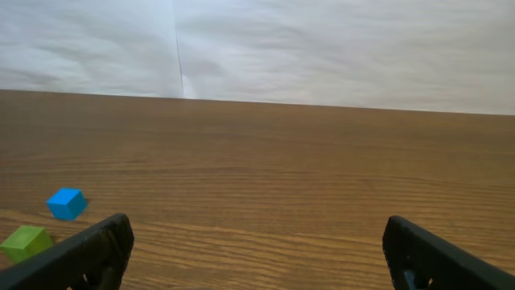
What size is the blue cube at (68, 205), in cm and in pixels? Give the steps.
Physical size ≈ 3.8 cm
Endpoints: (58, 192), (77, 216)
Size in pixels = √((77 - 58)² + (216 - 192)²) = 31 px
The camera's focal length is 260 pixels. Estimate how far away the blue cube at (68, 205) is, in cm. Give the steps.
Distance = focal length · physical size / size in pixels = 260 · 3.8 / 31 = 31.9 cm
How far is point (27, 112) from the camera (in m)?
0.572
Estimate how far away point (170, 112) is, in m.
0.584
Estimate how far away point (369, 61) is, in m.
0.561
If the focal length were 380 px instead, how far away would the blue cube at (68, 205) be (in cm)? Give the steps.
Distance = focal length · physical size / size in pixels = 380 · 3.8 / 31 = 46.6 cm
